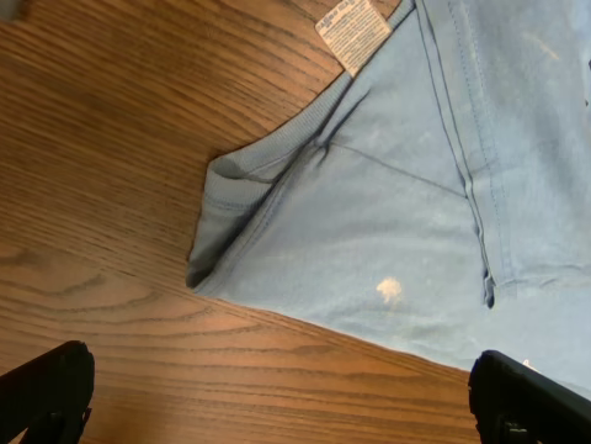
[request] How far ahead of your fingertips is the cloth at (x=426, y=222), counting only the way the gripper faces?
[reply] About 127 millimeters.
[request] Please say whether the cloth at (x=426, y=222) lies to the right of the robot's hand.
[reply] Yep.
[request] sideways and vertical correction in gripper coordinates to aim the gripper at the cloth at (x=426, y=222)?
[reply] 78 millimeters right / 24 millimeters down.
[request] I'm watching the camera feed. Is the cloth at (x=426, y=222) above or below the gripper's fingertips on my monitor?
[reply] Above.
